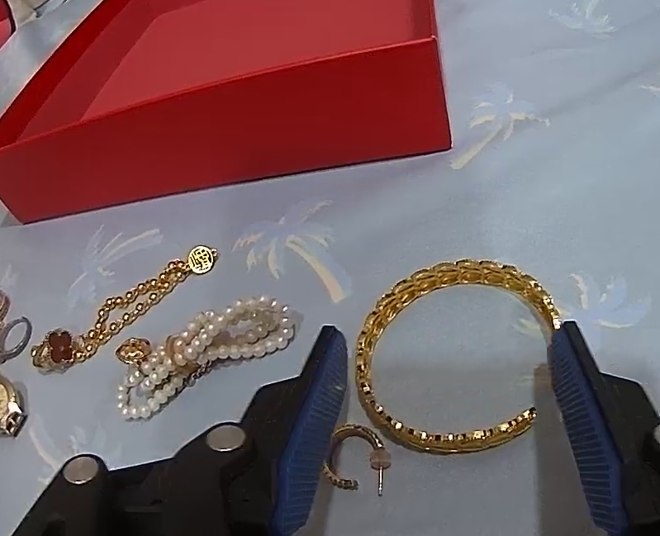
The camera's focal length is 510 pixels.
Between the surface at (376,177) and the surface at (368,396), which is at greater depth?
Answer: surface at (376,177)
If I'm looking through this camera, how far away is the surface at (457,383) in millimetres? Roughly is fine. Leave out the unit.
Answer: 134
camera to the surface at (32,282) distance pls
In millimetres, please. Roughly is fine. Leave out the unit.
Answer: 220
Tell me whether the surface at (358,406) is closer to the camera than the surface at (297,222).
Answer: yep
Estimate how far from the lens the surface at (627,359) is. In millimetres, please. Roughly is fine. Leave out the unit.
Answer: 121
